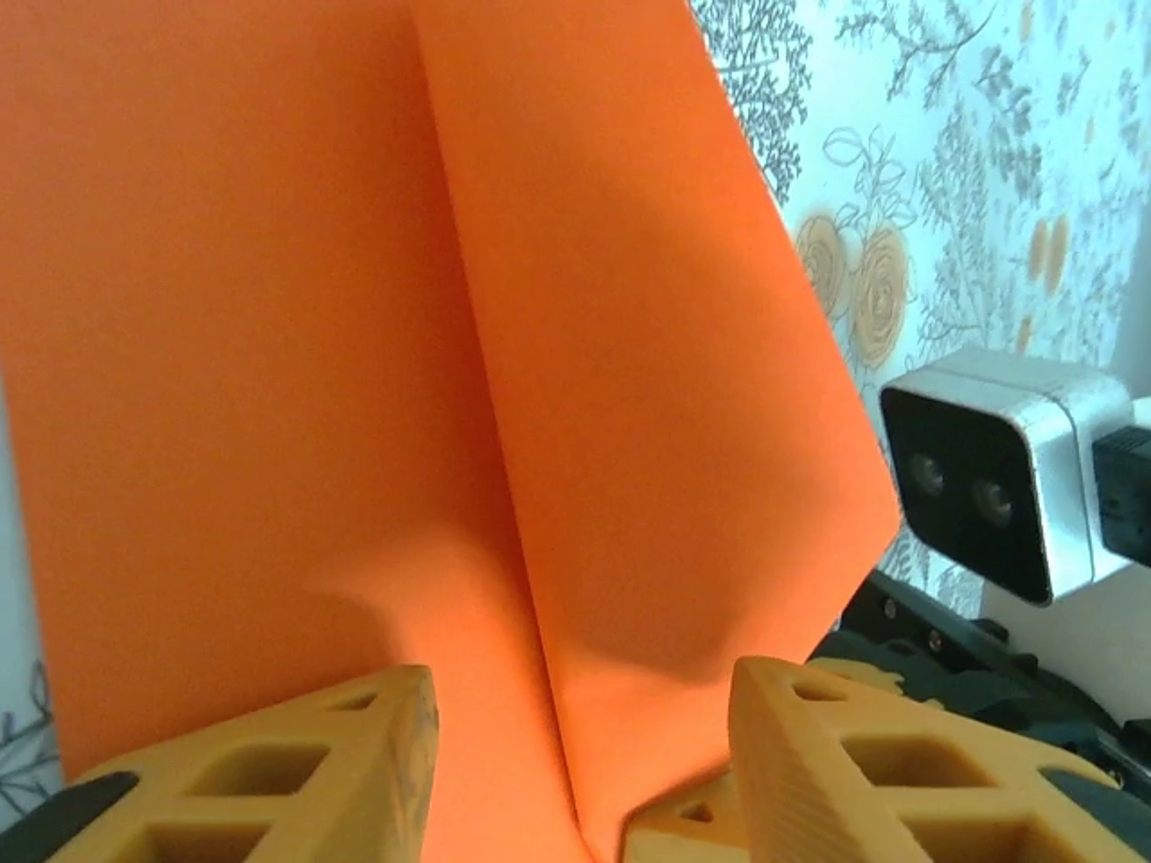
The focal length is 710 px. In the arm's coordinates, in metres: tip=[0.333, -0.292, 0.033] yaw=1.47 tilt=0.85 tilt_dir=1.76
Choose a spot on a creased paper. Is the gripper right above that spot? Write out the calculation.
Creased paper: at (594, 360)
Where the gripper would land: (481, 642)
Error right in the picture ≈ -0.002 m
Error up in the picture ≈ 0.045 m
Picture right, in the arm's axes = (cos(yaw), sin(yaw)) = (cos(1.47), sin(1.47)) = (0.101, 0.995)
Picture up, in the arm's axes = (-sin(yaw), cos(yaw)) = (-0.995, 0.101)
Move = error right × picture right + error up × picture up = -0.002 × (0.101, 0.995) + 0.045 × (-0.995, 0.101) = (-0.045, 0.003) m
Target = tip + move = (0.333, -0.292) + (-0.045, 0.003) = (0.288, -0.289) m
Length of the move = √((-0.045)² + 0.003²) = 0.045 m
Lined up (within 0.02 m)? 0.045 ≥ 0.02, so no
